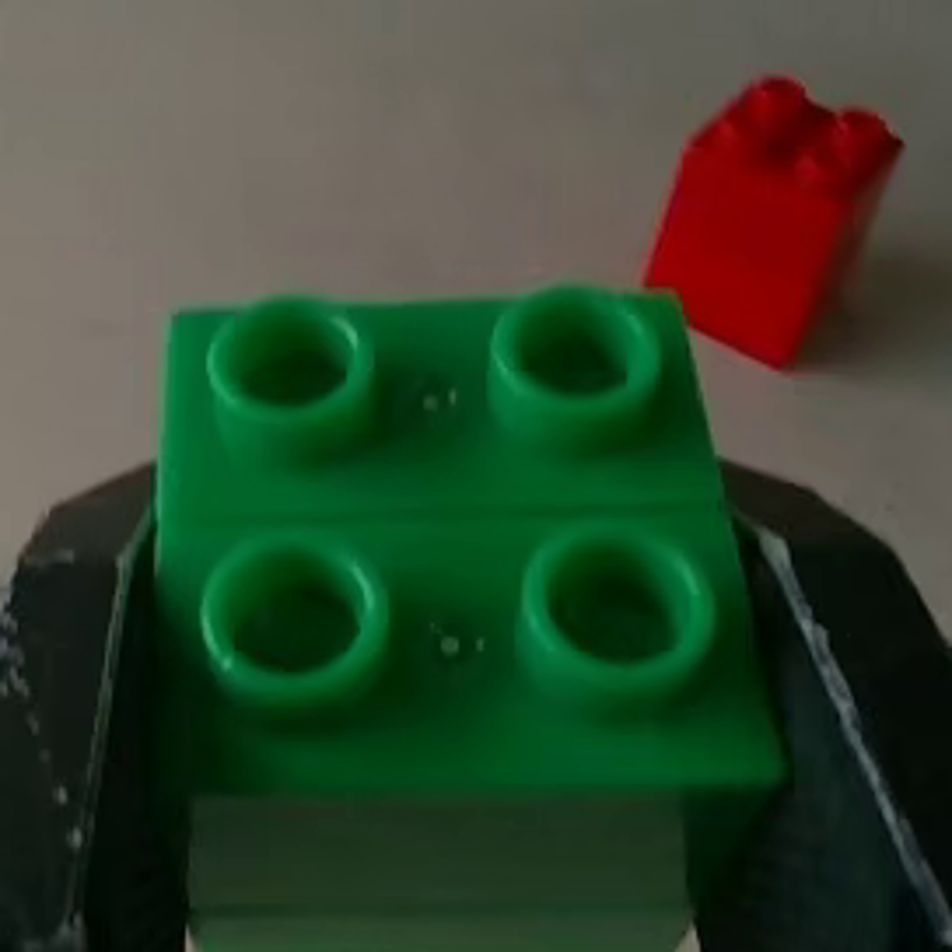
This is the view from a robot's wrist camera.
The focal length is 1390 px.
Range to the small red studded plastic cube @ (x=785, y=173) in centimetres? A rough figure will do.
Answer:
23cm
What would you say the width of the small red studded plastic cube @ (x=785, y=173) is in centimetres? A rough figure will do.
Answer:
3cm
